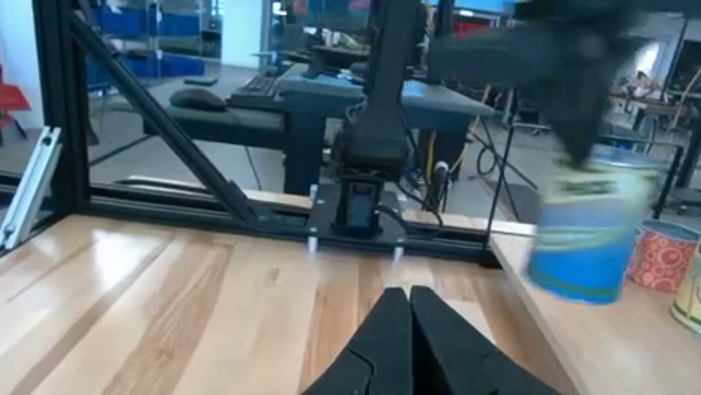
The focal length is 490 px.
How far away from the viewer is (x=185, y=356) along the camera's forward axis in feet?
1.24

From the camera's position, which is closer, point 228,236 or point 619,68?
point 619,68

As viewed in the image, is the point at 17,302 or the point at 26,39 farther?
the point at 26,39

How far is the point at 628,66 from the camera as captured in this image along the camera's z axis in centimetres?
26.5

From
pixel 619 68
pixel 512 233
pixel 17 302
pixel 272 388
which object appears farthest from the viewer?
pixel 512 233

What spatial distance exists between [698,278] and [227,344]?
417mm

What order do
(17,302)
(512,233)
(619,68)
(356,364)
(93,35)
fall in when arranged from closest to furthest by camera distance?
1. (356,364)
2. (619,68)
3. (17,302)
4. (93,35)
5. (512,233)

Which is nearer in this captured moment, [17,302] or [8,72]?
[17,302]

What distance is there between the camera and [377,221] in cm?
63.3

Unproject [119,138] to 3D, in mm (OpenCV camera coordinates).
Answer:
(-1582, -397, 3339)

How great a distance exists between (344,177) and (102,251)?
286mm

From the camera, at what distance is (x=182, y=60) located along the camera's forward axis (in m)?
4.30

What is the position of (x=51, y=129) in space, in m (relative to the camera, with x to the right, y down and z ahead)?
(-0.352, -0.079, 0.574)

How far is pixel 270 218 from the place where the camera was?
0.62 m

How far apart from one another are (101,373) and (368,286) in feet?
0.90

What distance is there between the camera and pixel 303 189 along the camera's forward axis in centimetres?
105.9

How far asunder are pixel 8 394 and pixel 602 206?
41.2 cm

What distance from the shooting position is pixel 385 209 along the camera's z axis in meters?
0.64

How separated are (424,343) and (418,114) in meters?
1.02

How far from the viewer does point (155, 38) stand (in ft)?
14.06

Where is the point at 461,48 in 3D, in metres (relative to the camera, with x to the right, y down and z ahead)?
(0.051, -0.068, 0.226)

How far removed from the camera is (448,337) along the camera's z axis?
7.6 centimetres

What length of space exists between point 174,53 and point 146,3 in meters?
0.46
